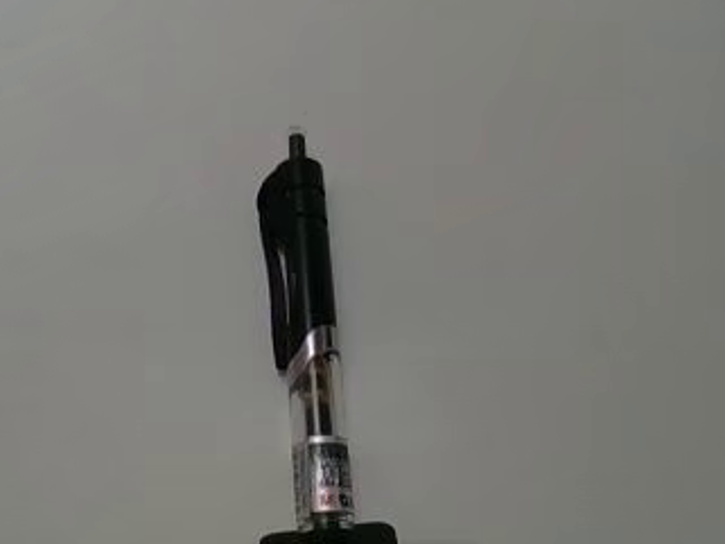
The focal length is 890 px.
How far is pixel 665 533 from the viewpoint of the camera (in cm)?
18.3

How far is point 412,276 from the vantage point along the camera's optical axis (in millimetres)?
205

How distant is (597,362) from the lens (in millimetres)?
197

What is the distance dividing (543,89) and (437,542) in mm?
114

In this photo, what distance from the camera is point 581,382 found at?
0.195 m

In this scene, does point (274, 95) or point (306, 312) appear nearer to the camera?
point (306, 312)

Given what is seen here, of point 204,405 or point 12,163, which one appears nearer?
point 204,405

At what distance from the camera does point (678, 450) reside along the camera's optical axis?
0.190m

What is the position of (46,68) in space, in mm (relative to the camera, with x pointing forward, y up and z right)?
(229, 54, -84)

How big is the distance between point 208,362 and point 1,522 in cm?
5.5

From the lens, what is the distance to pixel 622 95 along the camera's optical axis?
226mm

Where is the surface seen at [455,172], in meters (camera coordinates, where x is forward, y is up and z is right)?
(0.216, 0.024, 0.022)

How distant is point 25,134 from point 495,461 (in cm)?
13.9

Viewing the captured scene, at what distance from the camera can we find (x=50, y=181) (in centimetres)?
21.4

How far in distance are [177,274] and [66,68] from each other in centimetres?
6.9

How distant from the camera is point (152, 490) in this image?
0.603 feet

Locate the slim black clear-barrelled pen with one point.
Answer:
(306,337)
